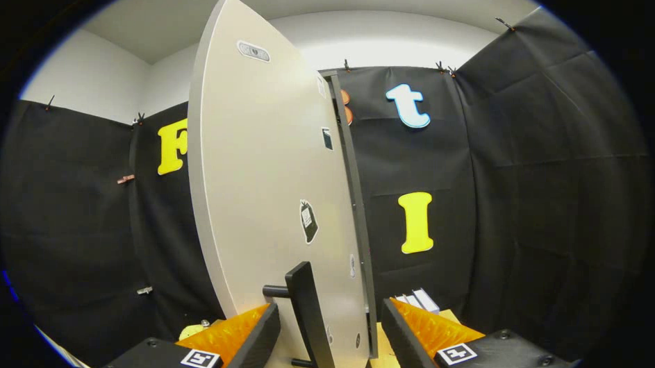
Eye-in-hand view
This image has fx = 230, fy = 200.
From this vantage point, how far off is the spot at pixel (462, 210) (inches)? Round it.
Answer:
34 inches from the camera.
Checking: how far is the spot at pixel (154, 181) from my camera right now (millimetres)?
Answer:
About 867 millimetres from the camera.
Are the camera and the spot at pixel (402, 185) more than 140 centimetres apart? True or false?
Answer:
False.
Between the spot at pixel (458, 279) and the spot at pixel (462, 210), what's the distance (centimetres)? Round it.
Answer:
Roughly 38 centimetres.
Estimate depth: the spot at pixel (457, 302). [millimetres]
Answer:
That's 827 millimetres.
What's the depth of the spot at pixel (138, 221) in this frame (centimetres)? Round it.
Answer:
Somewhere near 83 centimetres.
